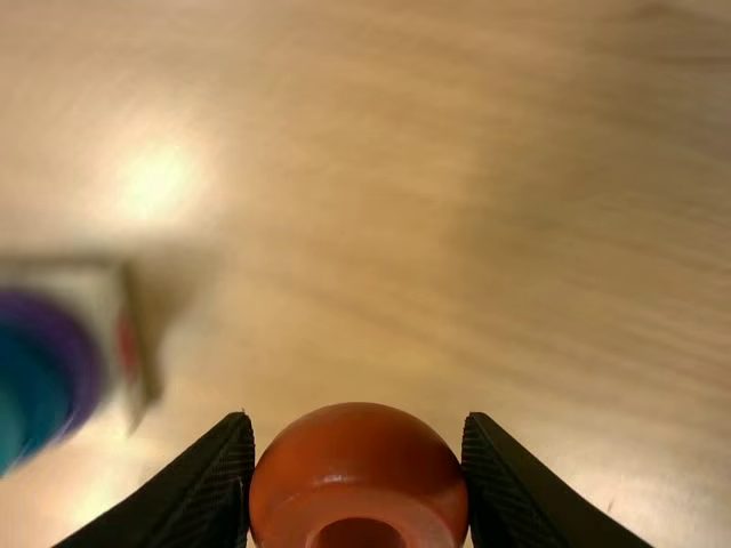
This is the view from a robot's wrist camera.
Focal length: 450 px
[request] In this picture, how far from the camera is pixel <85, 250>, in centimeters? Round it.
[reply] 21 cm.
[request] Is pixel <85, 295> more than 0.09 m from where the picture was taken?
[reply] Yes.
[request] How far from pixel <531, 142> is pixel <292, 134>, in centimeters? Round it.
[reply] 10 cm.
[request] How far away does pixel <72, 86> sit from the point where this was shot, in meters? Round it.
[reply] 0.19 m.
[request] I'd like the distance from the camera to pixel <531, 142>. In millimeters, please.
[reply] 190 mm.
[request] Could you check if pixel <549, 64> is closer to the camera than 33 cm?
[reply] Yes.
